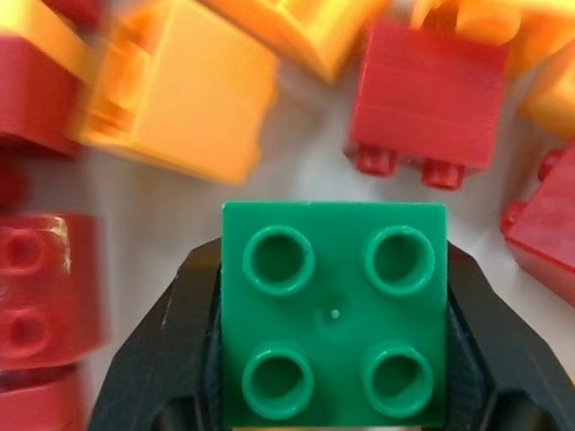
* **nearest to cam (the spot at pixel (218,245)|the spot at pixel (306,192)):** spot at pixel (218,245)
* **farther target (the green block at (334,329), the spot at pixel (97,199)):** spot at pixel (97,199)
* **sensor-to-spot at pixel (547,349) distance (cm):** 6.4
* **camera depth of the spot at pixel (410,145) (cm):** 9.3
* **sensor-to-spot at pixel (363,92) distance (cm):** 9.3
